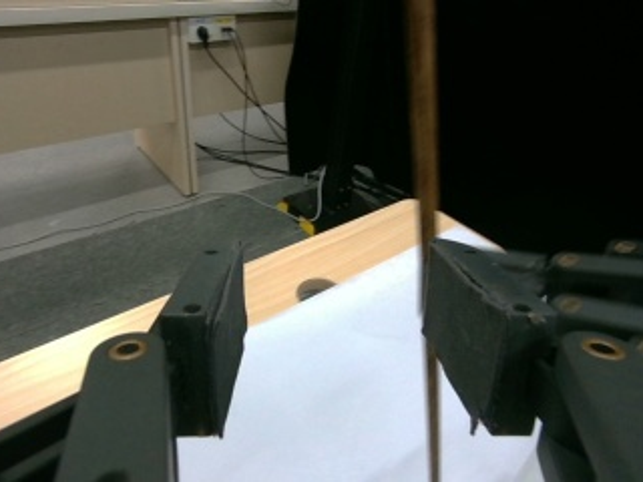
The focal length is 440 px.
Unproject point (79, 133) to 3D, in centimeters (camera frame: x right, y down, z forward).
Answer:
(-79.3, -35.2, 138.2)

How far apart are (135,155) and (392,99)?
126.6cm

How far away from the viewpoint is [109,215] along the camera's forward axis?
1631 millimetres

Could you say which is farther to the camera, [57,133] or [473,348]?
[57,133]

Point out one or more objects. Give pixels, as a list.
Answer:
- chopstick (422, 129)

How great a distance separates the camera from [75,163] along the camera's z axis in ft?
6.29

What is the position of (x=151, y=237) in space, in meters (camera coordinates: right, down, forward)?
(-0.613, -0.011, 1.541)

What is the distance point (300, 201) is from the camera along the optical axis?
1.79 metres

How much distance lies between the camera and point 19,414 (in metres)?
0.33

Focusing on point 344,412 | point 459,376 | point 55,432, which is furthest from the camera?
point 344,412

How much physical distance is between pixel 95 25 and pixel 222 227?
0.76m

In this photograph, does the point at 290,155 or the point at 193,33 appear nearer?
the point at 193,33

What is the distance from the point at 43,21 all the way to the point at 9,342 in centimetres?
87.0

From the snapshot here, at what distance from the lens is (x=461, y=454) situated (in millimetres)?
321

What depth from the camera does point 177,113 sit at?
157.5 centimetres

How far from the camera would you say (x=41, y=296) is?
4.157 feet

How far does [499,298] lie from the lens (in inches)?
3.03

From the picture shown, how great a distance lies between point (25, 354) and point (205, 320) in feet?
1.29
